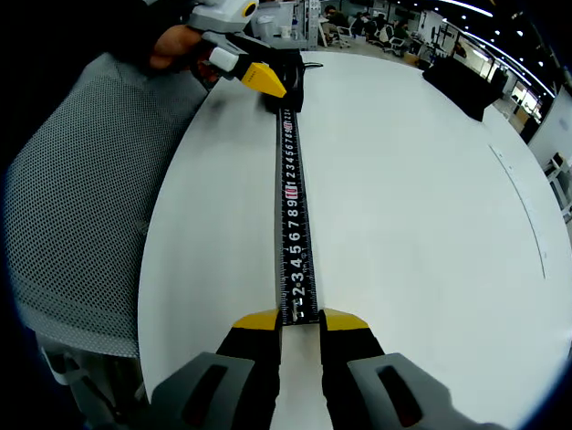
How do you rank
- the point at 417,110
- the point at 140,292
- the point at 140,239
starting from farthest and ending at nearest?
the point at 417,110, the point at 140,239, the point at 140,292

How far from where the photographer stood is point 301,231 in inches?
5.73

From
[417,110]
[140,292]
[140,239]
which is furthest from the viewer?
[417,110]

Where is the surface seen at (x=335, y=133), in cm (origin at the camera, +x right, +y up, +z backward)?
(5.9, 9.9, -21.6)

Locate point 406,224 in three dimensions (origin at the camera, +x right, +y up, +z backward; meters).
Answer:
(0.110, -0.008, -0.152)

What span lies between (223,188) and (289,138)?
0.292 ft

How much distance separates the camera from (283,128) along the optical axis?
20.8 cm

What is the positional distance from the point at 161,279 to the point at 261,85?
0.715 ft

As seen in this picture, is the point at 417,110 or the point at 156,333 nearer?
the point at 156,333

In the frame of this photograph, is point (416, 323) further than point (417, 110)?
No

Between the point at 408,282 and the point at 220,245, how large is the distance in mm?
159

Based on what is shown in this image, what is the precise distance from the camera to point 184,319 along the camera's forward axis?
0.409 ft

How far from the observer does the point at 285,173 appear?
0.175m

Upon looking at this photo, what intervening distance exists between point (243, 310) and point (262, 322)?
5.0cm

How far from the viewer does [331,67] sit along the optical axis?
1.166 feet

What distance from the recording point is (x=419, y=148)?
7.97 inches

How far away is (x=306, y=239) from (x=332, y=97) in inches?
9.90

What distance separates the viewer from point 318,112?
0.241m

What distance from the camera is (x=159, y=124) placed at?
21.7 cm

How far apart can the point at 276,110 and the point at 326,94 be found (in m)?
0.103

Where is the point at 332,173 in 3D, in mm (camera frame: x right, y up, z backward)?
(46, 41, -184)

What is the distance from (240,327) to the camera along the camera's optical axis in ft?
0.263
